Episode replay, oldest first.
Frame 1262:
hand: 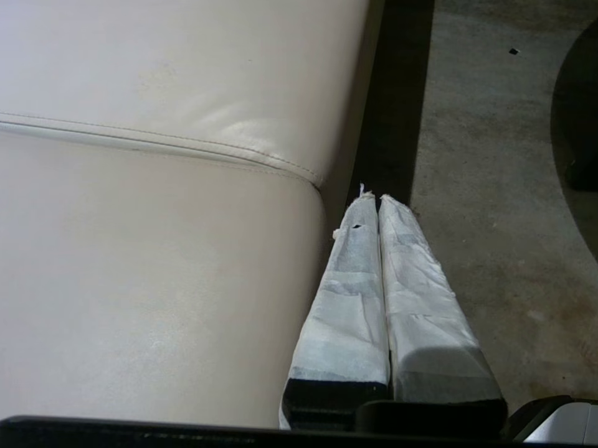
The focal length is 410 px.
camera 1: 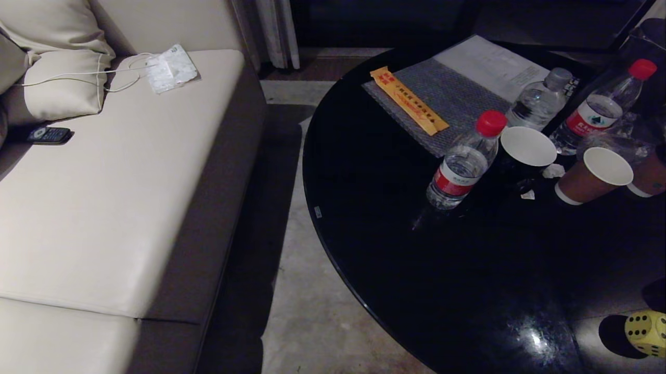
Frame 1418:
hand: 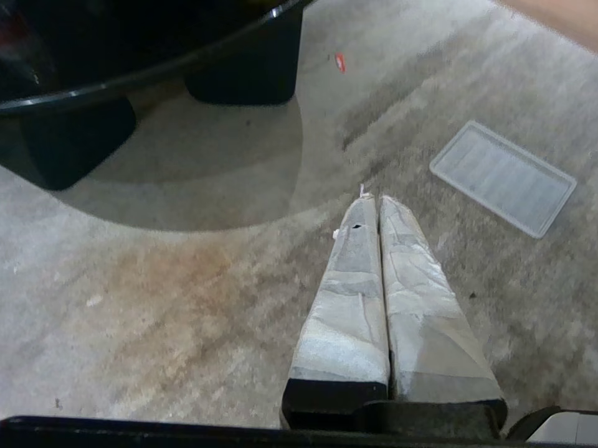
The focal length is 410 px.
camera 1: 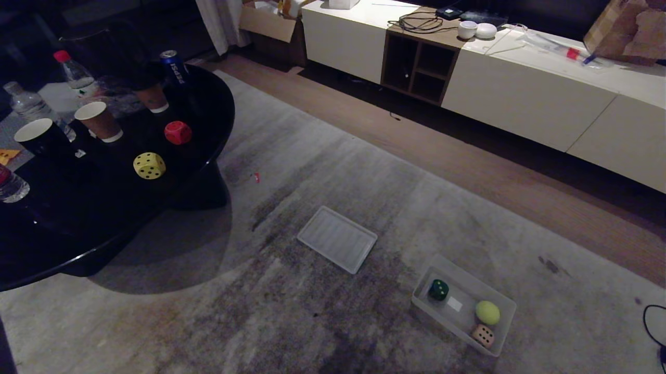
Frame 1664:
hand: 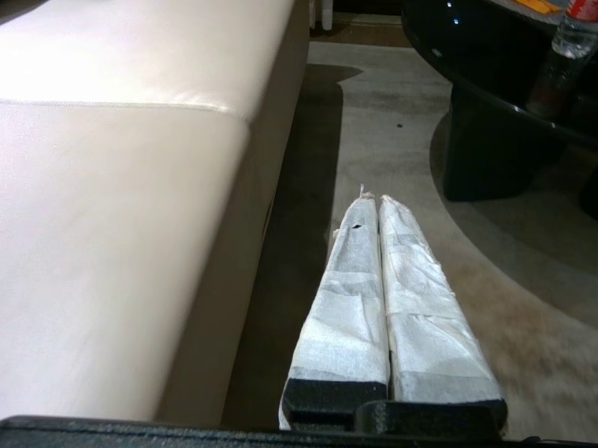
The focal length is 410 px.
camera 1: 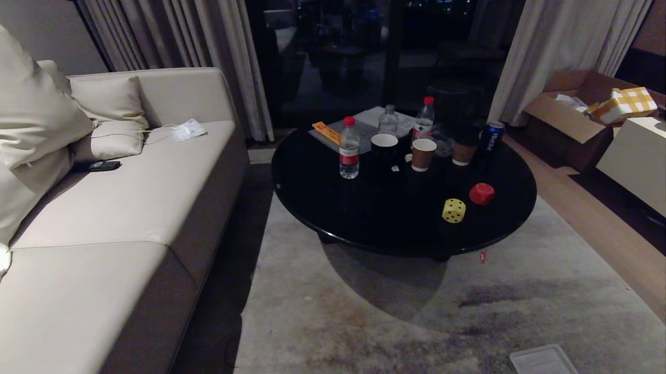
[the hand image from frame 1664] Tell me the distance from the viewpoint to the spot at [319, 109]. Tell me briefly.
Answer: Looks like 1.369 meters.
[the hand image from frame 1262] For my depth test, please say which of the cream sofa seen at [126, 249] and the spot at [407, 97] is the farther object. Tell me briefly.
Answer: I think the spot at [407, 97].
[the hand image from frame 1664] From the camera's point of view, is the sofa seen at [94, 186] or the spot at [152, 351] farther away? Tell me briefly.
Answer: It would be the sofa seen at [94, 186].
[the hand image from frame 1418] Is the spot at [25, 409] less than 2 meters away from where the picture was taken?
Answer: Yes
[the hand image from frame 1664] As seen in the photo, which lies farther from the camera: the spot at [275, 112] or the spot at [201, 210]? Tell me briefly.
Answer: The spot at [275, 112] is deeper.
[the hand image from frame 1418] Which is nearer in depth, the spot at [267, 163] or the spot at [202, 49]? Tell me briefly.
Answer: The spot at [202, 49] is the nearer one.
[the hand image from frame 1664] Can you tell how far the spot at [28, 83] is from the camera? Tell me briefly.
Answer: 0.656 meters or so.
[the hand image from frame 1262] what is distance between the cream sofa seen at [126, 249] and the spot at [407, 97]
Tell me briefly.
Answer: Around 0.728 meters, point to point.
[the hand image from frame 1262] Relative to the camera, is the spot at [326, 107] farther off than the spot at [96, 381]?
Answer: Yes
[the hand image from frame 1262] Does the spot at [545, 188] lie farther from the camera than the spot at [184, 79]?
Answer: Yes
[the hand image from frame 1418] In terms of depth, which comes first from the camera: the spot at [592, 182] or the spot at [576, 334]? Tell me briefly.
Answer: The spot at [576, 334] is closest.
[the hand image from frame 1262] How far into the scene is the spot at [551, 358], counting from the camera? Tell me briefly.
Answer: It's about 0.623 meters away.
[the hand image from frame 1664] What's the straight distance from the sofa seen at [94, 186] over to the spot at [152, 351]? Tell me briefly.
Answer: roughly 0.222 meters
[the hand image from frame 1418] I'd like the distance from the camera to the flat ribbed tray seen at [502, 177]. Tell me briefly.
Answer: 0.830 meters or so.
